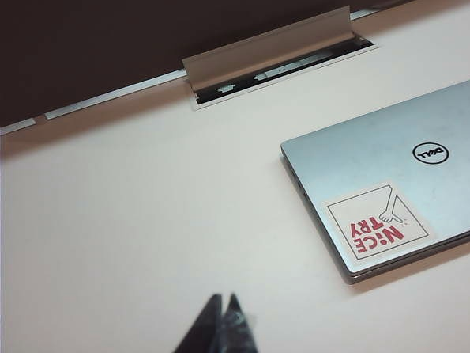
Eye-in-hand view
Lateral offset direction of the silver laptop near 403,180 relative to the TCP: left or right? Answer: That's right.
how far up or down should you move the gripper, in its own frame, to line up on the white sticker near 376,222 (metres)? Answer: The TCP, moving up or down in gripper coordinates to center on the white sticker near 376,222, needs to go 0.161 m down.
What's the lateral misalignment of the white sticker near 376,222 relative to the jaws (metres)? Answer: 0.132 m right to line up with the white sticker near 376,222.
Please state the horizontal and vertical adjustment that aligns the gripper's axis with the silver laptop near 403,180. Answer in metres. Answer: To center the silver laptop near 403,180 on the tool axis, the gripper moves 0.174 m right and 0.141 m down.
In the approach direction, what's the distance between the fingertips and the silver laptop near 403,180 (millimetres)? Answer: 294 mm ahead.
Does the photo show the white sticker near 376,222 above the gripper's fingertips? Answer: Yes.
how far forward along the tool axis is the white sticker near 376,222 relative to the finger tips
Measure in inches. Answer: 9.6 in ahead.
